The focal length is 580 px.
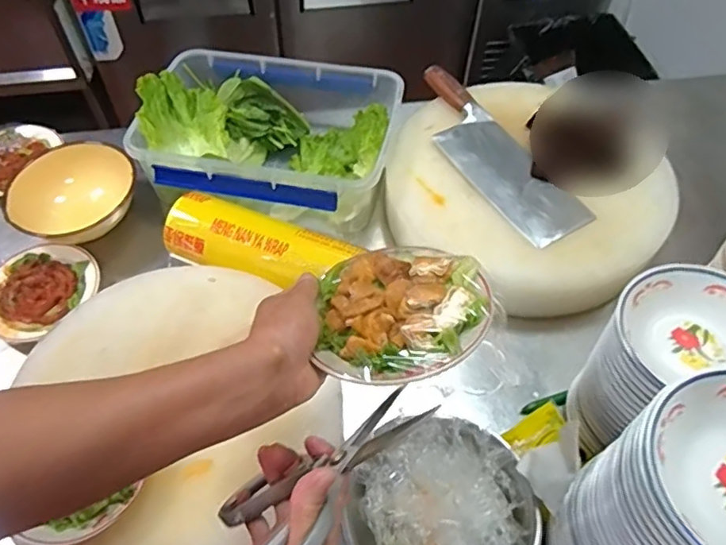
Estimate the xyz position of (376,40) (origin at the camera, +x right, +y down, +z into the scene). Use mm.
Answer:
(36, -634, 1602)

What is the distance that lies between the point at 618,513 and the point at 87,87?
146.7 centimetres

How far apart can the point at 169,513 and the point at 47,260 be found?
1.273ft

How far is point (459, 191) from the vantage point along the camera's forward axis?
753mm

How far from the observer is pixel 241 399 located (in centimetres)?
37.3

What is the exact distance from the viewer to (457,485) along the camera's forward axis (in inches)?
21.94

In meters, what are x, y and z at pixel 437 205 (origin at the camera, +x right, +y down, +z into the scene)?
(0.093, -0.084, 0.740)

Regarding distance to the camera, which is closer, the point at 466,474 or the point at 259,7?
the point at 466,474

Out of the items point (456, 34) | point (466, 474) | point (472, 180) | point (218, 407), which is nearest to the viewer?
point (218, 407)

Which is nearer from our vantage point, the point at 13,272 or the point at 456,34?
the point at 13,272

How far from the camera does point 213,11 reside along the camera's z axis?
1.39 meters

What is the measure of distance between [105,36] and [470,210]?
3.506 feet

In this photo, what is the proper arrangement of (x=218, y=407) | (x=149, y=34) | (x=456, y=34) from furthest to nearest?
(x=456, y=34) → (x=149, y=34) → (x=218, y=407)

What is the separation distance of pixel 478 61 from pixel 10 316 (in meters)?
1.32

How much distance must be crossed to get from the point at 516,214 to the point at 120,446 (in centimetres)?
54.4

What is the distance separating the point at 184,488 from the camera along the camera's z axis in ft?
1.75

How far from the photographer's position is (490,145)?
30.86 inches

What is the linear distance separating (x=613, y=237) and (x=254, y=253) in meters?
0.42

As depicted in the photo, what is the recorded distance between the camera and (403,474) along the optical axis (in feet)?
1.83

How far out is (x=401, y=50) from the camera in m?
1.61

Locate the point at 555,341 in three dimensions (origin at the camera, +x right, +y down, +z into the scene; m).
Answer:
(0.229, 0.082, 0.716)

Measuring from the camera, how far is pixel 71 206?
754mm

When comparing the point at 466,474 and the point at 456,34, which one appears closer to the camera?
the point at 466,474
